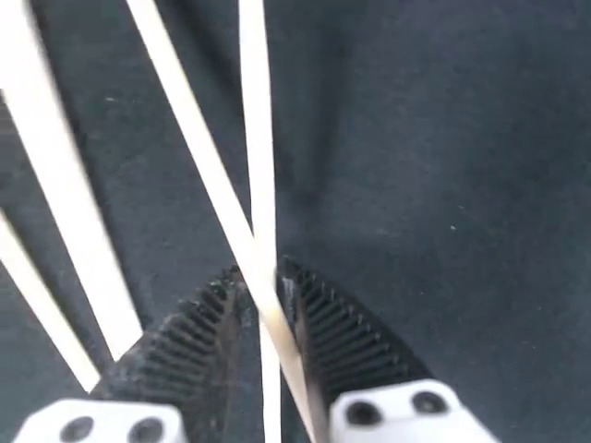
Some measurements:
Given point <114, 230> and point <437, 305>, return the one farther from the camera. Point <437, 305> sits farther back.
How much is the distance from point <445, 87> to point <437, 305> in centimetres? Close to 7.9 centimetres.
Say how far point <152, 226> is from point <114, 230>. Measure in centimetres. ~1.2 centimetres
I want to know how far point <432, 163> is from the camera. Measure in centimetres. About 14.1 centimetres from the camera.
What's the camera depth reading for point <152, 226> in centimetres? It's roughly 13.7 centimetres from the lens.
